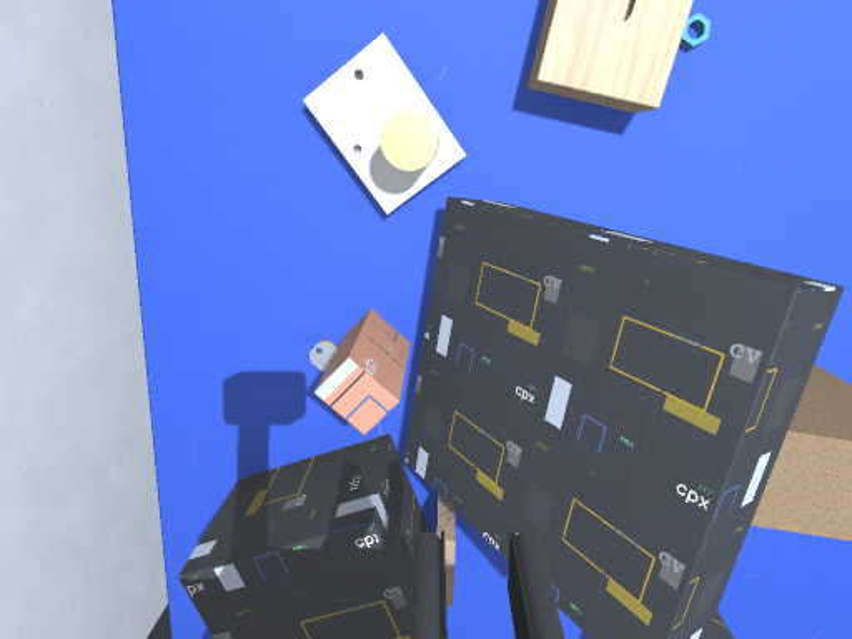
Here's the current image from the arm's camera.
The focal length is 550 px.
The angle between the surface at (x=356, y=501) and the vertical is 0 deg.
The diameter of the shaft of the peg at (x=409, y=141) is 2.6 cm.
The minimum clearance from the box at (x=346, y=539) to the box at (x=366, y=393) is 4.3 cm.
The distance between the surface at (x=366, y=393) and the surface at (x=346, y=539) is 7.6 cm.
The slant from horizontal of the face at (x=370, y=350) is 90 deg.
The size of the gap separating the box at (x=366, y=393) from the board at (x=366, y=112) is 5.7 cm.
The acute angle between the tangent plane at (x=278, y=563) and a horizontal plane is 0 deg.
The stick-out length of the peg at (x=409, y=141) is 3.6 cm.
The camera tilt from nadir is 17 deg.
